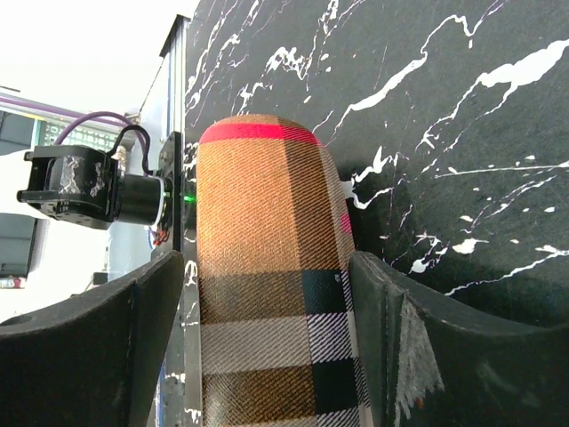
The camera sees the case at (268,223) at a depth of 13.5 cm.
The camera sees point (317,141) at a depth of 16.7 cm.
The camera sees point (428,270) at a depth of 14.8 cm.
The camera sees point (93,333) at a depth of 7.6 cm.
The camera sees point (188,224) at a depth of 39.4 cm.
The camera sees point (79,26) at a depth of 54.1 cm.
The estimated depth of point (264,382) from the camera is 11.7 cm.
The estimated depth of point (193,293) from the camera is 35.7 cm.
